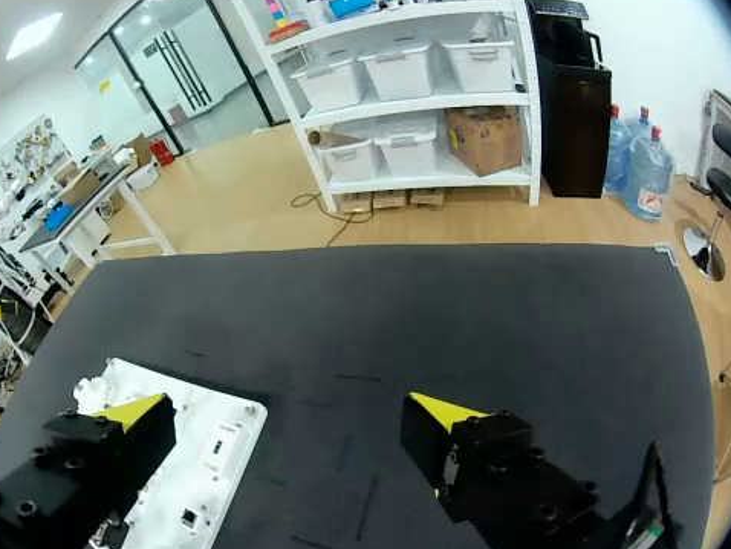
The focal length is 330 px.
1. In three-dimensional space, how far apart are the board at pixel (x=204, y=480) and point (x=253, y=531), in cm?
7.2 centimeters
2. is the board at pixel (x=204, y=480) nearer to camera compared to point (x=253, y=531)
No
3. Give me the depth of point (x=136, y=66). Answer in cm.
235.6 centimeters
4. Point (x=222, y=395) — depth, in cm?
30.1 centimeters
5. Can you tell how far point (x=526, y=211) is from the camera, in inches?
53.7 inches
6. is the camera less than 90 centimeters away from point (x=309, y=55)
No
